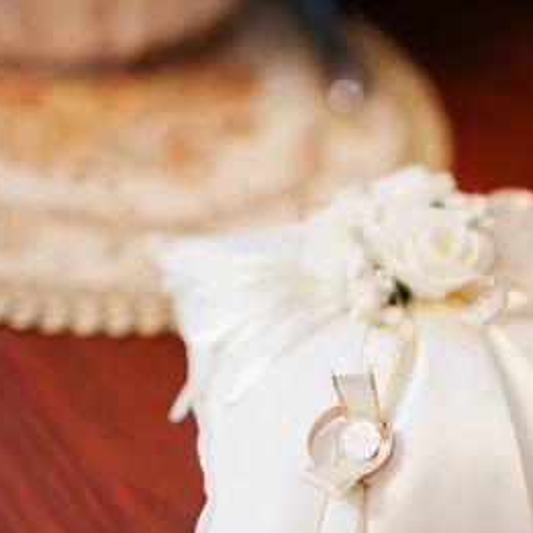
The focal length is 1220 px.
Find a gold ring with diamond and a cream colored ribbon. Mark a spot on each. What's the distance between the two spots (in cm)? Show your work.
Gold ring with diamond: pixel (356, 442), depth ≈ 30.1 cm
Cream colored ribbon: pixel (335, 474), depth ≈ 29.6 cm
Offset in the image plane ≈ 0.9 cm
Depth offset = 30.1 − 29.6 = 0.5 cm
Total distance = √(offset in the image plane² + depth offset²) = √(0.9² + 0.5²) = 1.0 cm
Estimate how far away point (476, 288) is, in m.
0.34
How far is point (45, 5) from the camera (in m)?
0.45
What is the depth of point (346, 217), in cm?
35.0
